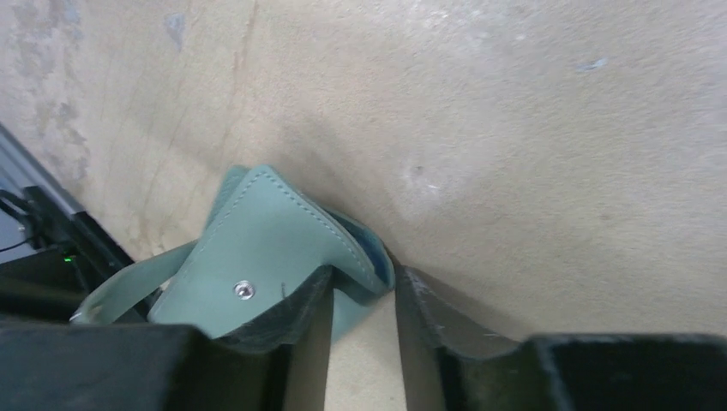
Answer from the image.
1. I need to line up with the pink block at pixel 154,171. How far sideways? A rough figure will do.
There isn't a pink block in this view.
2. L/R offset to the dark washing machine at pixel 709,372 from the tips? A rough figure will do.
The camera can't see the dark washing machine from here.
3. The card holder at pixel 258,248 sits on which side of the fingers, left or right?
Left, no doubt.
